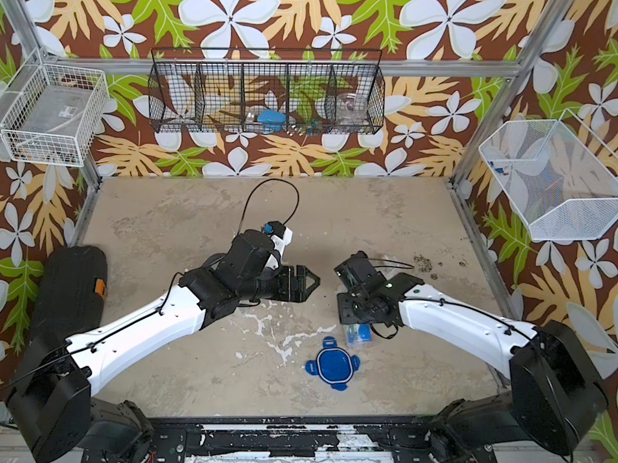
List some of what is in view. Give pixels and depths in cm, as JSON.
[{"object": "black base rail", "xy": [401, 443], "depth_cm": 76.1}]
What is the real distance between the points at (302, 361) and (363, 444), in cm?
20.0
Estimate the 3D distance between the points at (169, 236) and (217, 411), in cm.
49.2
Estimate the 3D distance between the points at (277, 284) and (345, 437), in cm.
37.0
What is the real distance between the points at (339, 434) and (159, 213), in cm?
75.0
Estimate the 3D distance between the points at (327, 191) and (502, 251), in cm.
51.5
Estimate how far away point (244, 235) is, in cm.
61.2
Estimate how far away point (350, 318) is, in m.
0.79
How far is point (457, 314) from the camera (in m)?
0.54
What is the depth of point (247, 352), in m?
0.89
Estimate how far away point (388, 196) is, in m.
1.19
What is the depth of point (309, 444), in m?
0.77
